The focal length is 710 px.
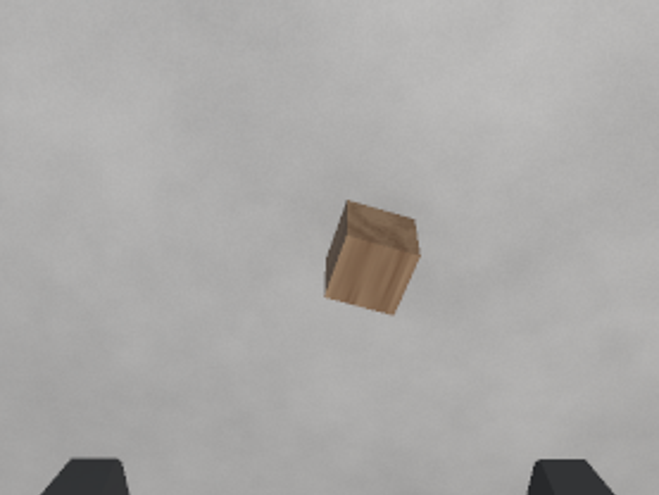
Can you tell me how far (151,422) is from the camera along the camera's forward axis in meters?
0.26

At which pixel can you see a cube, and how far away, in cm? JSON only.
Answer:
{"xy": [372, 258], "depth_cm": 19.4}

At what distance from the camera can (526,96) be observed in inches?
7.58

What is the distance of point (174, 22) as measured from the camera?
7.28 inches

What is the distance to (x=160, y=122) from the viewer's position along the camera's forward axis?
198mm
